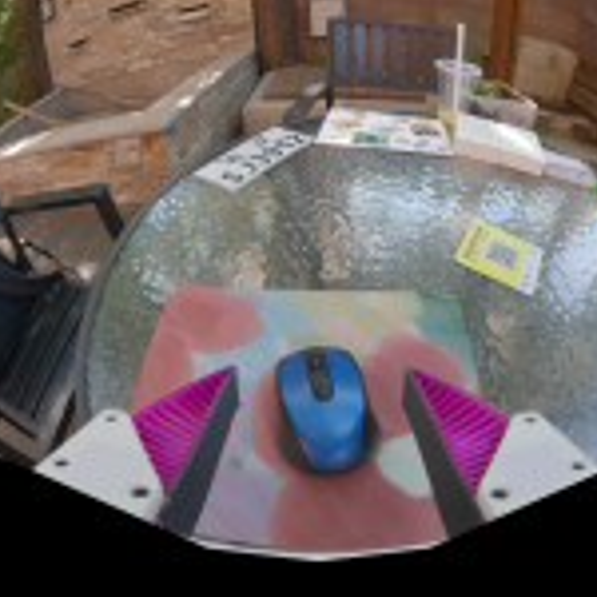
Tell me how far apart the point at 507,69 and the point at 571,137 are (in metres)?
1.286

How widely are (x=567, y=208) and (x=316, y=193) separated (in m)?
0.346

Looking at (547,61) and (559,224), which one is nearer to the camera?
(559,224)

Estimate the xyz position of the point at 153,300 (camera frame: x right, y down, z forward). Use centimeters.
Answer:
(-13.5, 0.5, 30.5)

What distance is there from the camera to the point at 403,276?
30.6cm

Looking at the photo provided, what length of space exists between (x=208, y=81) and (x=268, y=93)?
0.452 m

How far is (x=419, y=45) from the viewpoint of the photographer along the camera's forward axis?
35.36 inches

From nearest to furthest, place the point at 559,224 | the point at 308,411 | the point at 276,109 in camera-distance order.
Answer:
the point at 308,411
the point at 559,224
the point at 276,109

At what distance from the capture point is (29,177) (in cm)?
159.4

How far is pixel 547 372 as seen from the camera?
0.226 m

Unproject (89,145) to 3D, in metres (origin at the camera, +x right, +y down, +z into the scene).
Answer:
(-1.098, -0.734, 1.425)

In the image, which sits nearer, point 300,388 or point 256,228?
point 300,388

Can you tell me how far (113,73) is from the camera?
2613 millimetres

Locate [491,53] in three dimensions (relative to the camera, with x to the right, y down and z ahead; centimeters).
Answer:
(122.9, -151.1, 154.1)

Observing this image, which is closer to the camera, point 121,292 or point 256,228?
point 121,292

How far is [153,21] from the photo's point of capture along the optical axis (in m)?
2.220

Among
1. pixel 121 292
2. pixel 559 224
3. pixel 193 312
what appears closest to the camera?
pixel 193 312

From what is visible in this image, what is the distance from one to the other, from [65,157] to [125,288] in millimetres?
1779

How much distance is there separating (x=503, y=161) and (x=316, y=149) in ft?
0.939

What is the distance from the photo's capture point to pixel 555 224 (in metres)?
0.337

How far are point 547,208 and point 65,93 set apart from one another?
4.296 metres

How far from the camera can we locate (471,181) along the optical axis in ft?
1.324

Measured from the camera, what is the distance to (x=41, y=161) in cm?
150.4
